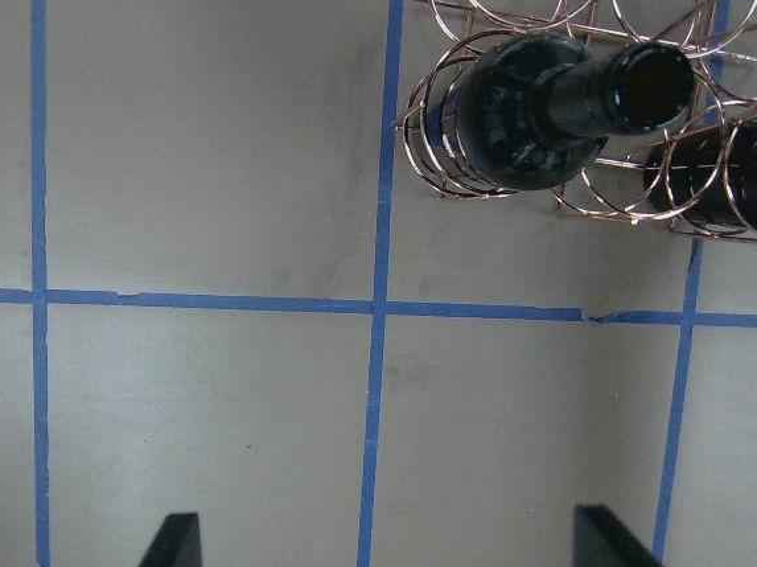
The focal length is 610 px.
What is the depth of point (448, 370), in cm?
45.9
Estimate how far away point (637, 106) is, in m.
0.191
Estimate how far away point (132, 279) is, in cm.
43.6
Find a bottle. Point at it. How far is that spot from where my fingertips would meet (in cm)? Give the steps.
Where the fingertips would meet: pixel (383, 521), depth ≈ 16.0 cm
Bottle: pixel (538, 107), depth ≈ 25.1 cm
Ahead = object depth - fingertip depth = 25.1 - 16.0 = 9.1 cm
Right of the fingertips ≈ 7.0 cm
Down from the fingertips ≈ -13.6 cm
Distance = √(ahead² + right² + down²) = √(9.1² + 7.0² + (-13.6)²) = 17.8 cm
